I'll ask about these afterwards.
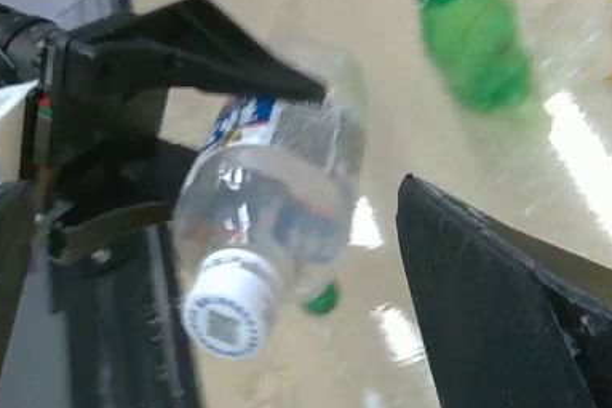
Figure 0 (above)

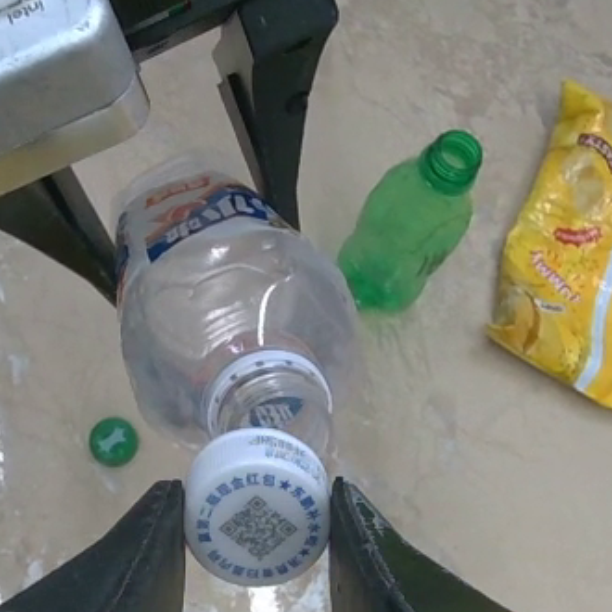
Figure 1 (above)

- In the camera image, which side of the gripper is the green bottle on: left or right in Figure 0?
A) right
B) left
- A) right
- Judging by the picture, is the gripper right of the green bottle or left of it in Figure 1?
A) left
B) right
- A) left
